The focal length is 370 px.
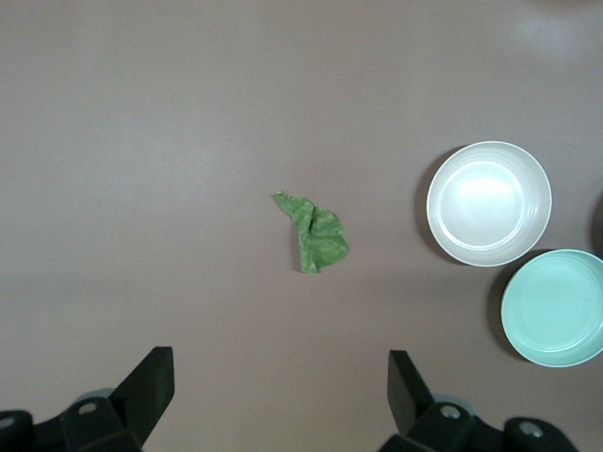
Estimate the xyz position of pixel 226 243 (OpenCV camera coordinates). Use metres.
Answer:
(-0.128, 0.022, 0.602)

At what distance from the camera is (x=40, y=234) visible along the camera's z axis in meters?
0.599

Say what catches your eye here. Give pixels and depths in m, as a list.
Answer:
- beige plate [489, 202]: 0.590 m
- mint plate [553, 307]: 0.609 m

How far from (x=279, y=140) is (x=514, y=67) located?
393mm

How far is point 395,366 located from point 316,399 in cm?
55.1

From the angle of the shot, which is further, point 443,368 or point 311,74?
point 443,368

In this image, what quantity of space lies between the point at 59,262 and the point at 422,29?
2.297 feet

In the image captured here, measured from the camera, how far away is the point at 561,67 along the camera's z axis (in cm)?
57.6

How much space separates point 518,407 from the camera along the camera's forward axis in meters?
0.632

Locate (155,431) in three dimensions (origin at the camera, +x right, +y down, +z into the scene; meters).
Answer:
(-0.260, 0.353, 0.634)

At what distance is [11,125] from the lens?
582mm

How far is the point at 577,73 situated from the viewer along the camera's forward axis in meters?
0.577

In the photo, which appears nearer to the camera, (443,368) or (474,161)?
(474,161)

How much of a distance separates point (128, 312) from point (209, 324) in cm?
13.8

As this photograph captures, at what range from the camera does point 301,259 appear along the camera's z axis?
60.4 cm

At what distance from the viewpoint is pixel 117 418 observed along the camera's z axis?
0.105 meters

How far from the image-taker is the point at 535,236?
1.899ft
